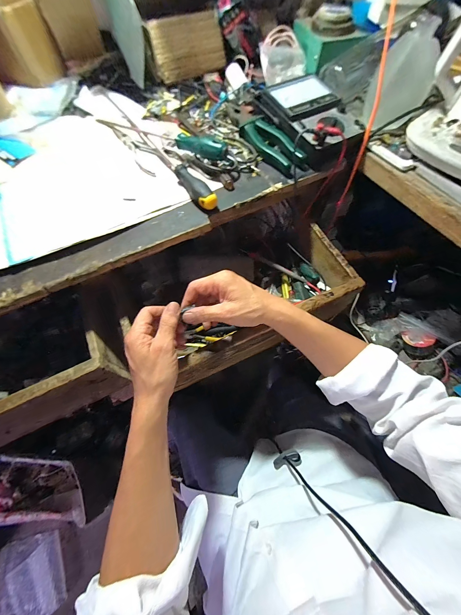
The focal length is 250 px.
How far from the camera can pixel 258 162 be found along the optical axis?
433 mm

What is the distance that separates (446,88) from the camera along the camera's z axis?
376 millimetres

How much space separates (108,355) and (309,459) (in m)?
0.414

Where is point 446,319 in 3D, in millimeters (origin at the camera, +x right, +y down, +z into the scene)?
(546, 30, 628)

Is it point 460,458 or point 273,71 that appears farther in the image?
point 273,71

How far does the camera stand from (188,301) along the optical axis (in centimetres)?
35.5

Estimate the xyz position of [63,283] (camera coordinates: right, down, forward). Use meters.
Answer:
(-0.227, -0.033, 0.338)

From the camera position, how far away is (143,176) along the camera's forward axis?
0.420 metres

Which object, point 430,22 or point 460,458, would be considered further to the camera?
point 430,22

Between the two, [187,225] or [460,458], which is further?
[187,225]

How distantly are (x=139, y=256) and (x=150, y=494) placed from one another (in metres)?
0.303

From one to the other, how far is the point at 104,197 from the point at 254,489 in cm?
56.9

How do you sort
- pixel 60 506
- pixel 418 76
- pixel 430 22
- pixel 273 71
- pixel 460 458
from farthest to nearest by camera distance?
pixel 60 506
pixel 273 71
pixel 418 76
pixel 430 22
pixel 460 458

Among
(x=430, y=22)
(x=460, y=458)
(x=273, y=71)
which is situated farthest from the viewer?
(x=273, y=71)

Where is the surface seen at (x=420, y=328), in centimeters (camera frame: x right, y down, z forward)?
(47.9, 5.2, 62.7)

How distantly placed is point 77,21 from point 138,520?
31.96 inches

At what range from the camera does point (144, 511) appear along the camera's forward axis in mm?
279

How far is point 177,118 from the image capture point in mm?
468

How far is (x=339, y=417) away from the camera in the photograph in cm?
56.2

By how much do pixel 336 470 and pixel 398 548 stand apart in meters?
0.240

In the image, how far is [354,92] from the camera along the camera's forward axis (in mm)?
487

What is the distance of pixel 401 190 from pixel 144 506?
576mm

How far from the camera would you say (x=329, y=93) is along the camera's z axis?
0.439 metres
